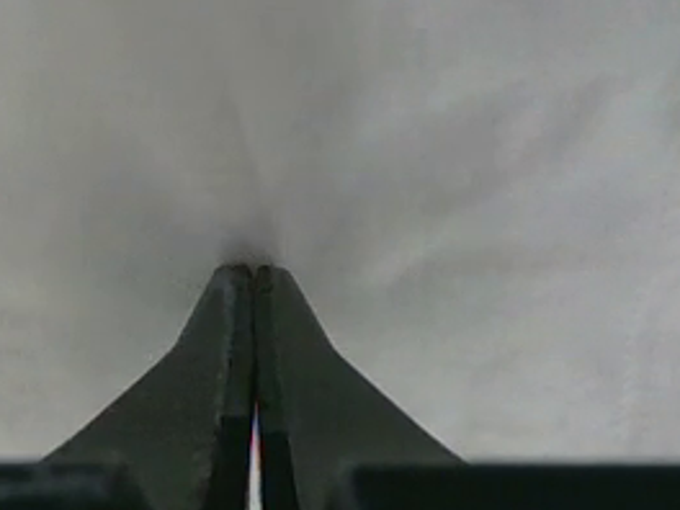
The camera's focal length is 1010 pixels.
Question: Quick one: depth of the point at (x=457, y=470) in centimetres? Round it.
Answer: 4

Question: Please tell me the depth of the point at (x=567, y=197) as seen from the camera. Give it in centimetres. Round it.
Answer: 15

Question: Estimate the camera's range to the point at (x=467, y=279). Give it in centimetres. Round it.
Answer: 16

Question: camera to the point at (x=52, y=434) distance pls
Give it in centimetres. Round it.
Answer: 15

